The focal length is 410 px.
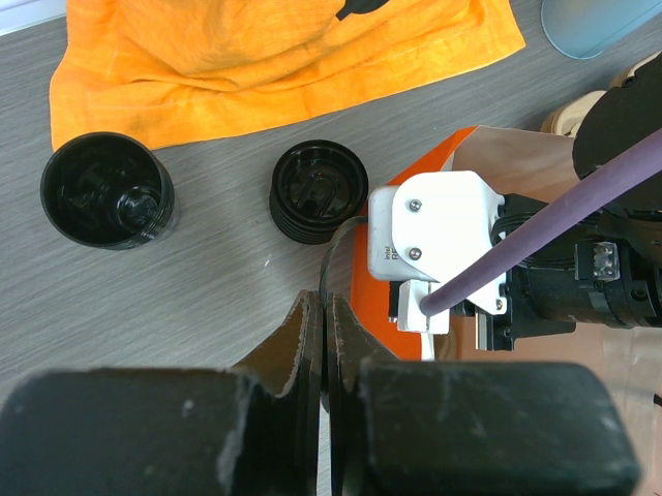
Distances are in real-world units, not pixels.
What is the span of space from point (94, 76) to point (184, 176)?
0.445ft

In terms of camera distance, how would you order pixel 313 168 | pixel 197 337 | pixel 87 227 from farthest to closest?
pixel 197 337
pixel 313 168
pixel 87 227

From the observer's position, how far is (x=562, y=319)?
0.668ft

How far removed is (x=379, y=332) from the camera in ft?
1.062

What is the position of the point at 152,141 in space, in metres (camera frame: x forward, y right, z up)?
(0.427, -0.189, 0.115)

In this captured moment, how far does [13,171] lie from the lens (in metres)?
0.406

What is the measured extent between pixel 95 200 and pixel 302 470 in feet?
1.196

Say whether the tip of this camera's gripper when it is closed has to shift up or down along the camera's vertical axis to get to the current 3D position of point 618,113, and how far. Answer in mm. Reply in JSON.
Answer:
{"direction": "up", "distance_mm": 61}

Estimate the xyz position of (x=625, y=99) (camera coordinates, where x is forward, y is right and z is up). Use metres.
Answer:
(0.123, 0.090, 0.046)

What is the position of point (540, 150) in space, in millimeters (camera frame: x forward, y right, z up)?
(238, 123, 59)

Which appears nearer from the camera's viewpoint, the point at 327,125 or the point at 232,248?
the point at 232,248

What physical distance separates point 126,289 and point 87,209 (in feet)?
0.333

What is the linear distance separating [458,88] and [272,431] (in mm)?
523

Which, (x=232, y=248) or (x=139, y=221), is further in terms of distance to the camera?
(x=232, y=248)

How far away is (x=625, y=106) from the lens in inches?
4.82

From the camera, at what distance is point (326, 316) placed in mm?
124

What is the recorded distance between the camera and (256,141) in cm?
45.0

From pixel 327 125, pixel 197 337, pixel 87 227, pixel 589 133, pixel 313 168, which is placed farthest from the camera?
pixel 327 125

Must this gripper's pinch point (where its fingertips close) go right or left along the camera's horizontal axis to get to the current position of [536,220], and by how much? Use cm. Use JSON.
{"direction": "right", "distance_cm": 5.3}

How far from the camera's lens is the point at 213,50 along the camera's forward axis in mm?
340

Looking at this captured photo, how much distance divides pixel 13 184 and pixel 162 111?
0.542 feet

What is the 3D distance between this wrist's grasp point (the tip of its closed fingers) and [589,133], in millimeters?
106

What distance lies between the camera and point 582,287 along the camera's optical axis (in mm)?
178

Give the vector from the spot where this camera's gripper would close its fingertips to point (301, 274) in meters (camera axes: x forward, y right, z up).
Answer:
(0.298, -0.030, -0.008)

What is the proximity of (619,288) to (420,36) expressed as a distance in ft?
1.371

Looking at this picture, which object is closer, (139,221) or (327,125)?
(139,221)

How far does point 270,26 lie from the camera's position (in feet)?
1.082
